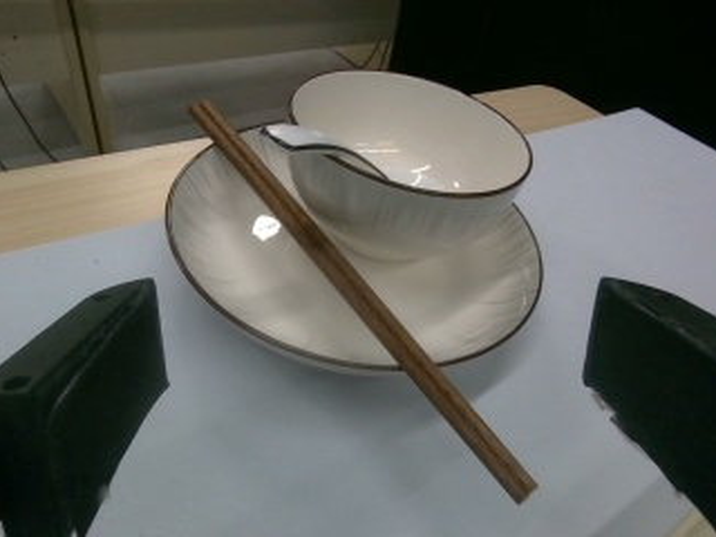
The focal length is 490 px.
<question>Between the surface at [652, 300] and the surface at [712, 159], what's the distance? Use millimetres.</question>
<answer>Roughly 441 millimetres.</answer>
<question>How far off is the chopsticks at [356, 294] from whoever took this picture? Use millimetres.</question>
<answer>Close to 191 millimetres.</answer>
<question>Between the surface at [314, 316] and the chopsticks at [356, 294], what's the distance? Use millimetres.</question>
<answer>Best guess: 35 millimetres.</answer>
